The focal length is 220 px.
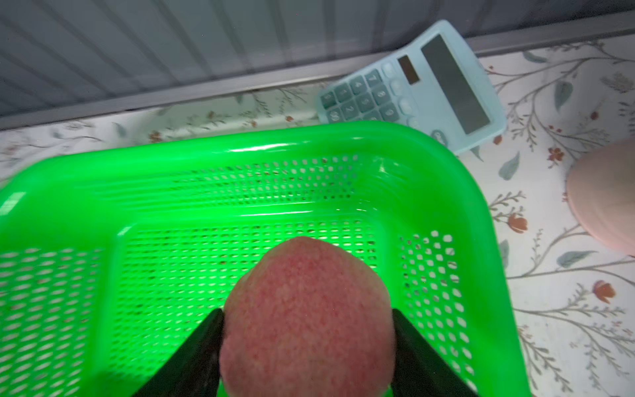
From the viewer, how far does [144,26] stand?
0.23 metres

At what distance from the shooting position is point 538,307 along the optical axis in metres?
0.19

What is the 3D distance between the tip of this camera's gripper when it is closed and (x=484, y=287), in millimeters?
94

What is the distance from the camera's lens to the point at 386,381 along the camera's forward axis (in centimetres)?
6.8

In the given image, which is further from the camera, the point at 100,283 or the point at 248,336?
the point at 100,283

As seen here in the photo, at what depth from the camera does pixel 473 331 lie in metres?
0.12

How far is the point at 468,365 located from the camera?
12.5cm

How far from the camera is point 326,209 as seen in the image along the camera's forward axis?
0.731 feet

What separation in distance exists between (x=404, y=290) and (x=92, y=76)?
43.1 centimetres

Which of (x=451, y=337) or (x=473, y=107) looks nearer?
(x=451, y=337)

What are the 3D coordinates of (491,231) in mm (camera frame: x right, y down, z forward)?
(100, 18, 120)

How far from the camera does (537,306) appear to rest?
0.610ft

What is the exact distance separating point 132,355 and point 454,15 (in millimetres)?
480

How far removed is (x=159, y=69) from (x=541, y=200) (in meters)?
0.44

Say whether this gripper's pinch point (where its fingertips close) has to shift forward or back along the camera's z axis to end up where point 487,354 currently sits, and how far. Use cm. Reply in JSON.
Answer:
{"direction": "forward", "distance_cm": 1.8}

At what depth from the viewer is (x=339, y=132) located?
139 millimetres

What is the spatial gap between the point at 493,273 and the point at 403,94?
17.0 cm

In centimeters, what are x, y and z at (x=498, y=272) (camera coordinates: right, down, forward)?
(9.9, 3.7, 11.5)

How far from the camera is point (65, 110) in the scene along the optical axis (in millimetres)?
324

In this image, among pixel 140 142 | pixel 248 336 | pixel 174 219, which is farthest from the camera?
pixel 140 142

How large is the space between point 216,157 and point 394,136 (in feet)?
0.38

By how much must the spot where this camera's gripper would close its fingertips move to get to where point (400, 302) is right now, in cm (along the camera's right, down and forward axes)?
(7.8, 3.5, 9.4)

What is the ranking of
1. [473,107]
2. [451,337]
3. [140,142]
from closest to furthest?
[451,337] → [473,107] → [140,142]

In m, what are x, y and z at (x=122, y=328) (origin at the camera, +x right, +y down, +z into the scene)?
(-0.194, 0.130, 0.233)

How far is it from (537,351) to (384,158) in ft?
0.64

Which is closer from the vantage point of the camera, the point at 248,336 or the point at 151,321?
the point at 248,336

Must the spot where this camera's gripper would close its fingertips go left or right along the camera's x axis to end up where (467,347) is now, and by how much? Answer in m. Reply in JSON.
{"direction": "right", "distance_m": 0.089}
